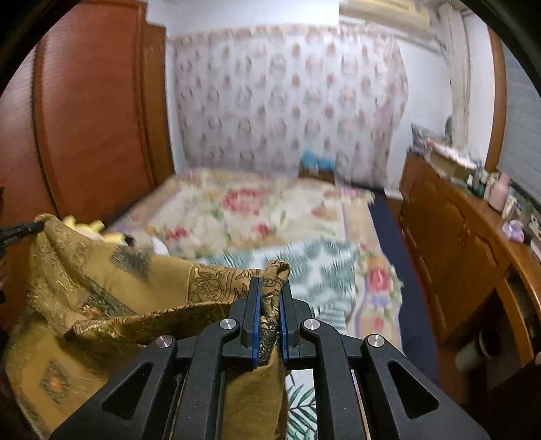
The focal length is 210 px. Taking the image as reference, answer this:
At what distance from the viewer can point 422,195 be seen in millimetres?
1355

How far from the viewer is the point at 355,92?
145.3 centimetres

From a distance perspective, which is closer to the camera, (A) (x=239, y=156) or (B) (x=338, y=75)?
(B) (x=338, y=75)

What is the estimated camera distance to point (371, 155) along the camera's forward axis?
68.56 inches

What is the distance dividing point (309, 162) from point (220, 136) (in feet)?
3.020

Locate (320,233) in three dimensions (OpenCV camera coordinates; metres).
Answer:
(0.226, 0.013, 0.903)

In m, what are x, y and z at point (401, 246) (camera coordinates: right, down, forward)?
(0.614, 0.075, 0.831)

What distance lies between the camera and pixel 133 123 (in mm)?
905

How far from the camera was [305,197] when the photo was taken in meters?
1.175

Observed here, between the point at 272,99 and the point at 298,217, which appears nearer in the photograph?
the point at 298,217

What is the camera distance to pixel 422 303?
22.52 inches

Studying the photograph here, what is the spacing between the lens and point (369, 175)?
184.6 cm

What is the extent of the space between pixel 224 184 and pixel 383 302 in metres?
1.098

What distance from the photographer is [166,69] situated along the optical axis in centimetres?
147.5

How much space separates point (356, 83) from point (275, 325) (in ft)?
6.668

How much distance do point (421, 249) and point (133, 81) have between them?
226.3cm

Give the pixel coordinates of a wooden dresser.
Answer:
[456, 237]

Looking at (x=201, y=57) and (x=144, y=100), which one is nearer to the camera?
(x=144, y=100)
